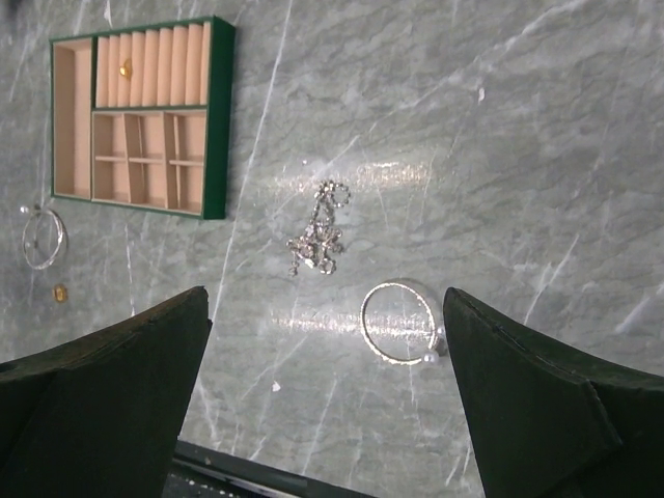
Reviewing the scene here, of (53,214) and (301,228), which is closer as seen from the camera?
(301,228)

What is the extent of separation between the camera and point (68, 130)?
41.6cm

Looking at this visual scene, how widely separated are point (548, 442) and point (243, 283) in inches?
11.48

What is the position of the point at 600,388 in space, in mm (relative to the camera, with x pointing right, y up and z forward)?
(39, -21, 61)

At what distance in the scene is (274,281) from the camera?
326mm

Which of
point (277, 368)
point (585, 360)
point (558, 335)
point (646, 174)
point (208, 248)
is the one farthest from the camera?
point (208, 248)

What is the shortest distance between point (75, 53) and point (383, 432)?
18.06 inches

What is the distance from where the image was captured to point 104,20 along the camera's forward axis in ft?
1.289

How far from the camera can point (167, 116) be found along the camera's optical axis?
0.338 m

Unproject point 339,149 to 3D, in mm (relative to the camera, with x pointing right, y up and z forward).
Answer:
(0, 69, 291)

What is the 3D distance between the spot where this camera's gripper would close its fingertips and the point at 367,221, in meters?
0.143

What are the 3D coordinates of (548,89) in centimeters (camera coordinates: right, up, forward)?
(11.8, 8.9, 22.9)

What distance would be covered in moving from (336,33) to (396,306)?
0.641ft

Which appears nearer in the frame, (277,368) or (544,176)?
(544,176)

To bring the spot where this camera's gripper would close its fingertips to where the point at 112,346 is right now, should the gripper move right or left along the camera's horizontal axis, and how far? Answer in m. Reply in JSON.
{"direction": "left", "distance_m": 0.045}

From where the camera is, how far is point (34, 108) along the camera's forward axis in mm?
457

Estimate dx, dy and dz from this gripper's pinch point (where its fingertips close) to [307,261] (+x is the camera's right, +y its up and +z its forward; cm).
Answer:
(-1.9, 0.7, 15.7)

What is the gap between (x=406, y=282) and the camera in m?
0.277

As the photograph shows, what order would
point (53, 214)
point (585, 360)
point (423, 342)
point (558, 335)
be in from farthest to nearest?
1. point (53, 214)
2. point (423, 342)
3. point (558, 335)
4. point (585, 360)

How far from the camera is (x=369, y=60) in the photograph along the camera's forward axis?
0.903 feet

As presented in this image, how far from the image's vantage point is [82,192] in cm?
42.1

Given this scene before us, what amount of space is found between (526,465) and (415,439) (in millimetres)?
219

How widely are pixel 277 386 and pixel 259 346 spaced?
3.6cm

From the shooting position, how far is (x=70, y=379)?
0.241 ft

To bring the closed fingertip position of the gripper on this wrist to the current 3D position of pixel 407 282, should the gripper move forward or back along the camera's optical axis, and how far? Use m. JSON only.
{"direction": "forward", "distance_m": 0.127}

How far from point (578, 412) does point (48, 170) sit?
54.9 centimetres

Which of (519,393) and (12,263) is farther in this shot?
(12,263)
